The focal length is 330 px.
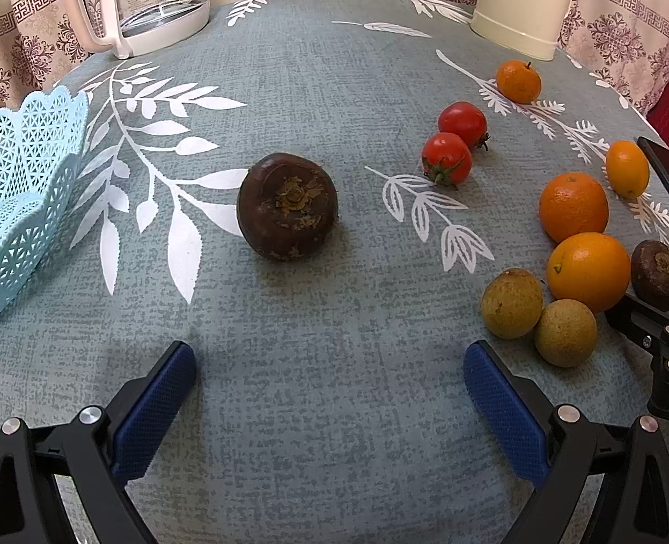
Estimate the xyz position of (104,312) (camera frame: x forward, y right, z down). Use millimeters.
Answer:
(118, -100, 19)

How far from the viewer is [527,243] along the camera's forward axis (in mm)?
141

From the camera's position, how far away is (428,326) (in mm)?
119

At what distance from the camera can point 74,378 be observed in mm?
100

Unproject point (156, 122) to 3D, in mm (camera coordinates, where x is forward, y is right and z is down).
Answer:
(193, -126, -105)

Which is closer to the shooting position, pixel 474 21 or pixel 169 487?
pixel 169 487

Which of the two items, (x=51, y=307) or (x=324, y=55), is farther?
(x=324, y=55)

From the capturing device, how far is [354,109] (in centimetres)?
19.4

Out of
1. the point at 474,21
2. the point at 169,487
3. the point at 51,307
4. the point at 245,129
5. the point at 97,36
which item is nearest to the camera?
the point at 169,487

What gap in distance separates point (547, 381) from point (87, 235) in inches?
8.91

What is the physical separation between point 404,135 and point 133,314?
0.562 feet

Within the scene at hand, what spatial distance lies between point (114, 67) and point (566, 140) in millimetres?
468

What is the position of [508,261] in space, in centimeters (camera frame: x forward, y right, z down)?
(13.5, 7.9, -0.4)

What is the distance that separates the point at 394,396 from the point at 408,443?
0.057ft

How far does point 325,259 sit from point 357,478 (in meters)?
0.085

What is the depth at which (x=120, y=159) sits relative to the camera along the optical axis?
0.173 metres

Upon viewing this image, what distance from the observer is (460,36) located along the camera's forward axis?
0.296 m

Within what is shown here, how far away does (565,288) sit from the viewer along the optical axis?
0.111 meters

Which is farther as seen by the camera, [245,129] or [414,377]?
[245,129]

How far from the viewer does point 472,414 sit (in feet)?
0.325

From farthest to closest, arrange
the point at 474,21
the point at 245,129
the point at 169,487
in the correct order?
the point at 474,21, the point at 245,129, the point at 169,487

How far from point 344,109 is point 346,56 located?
0.296 feet

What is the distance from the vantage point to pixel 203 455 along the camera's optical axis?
0.091 metres
